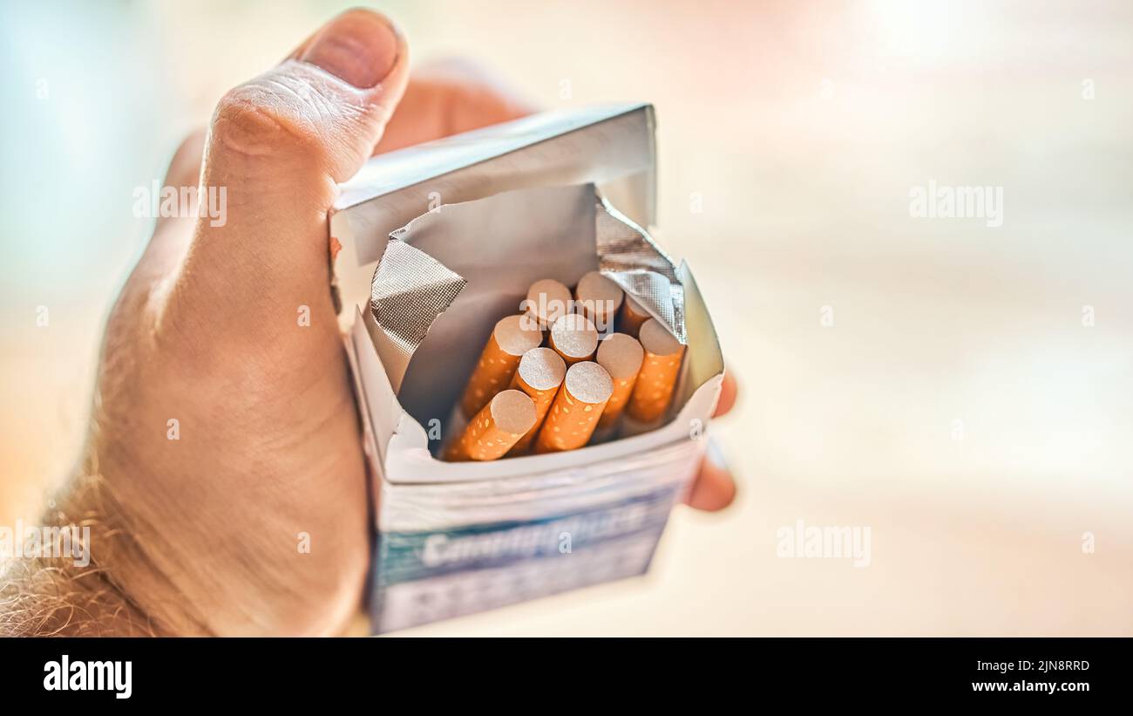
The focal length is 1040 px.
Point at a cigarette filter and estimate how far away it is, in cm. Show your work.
Location: (539, 386)
Endpoints: (524, 451), (546, 348)
Size in the image = sqrt((546 - 524)^2 + (451 - 348)^2) = 105 px
Actual size ≈ 1.7 cm
Distance = focal length * actual size / size in the image = 1040 * 1.7 / 105 = 16.8 cm
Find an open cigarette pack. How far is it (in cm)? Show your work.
Location: (471, 381)
Endpoints: (508, 603), (525, 118)
Size in the image = sqrt((525 - 508)^2 + (603 - 118)^2) = 485 px
Actual size ≈ 8.4 cm
Distance = focal length * actual size / size in the image = 1040 * 8.4 / 485 = 18.0 cm
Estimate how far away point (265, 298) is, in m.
0.183
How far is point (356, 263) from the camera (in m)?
0.176
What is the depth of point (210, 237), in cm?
17.9
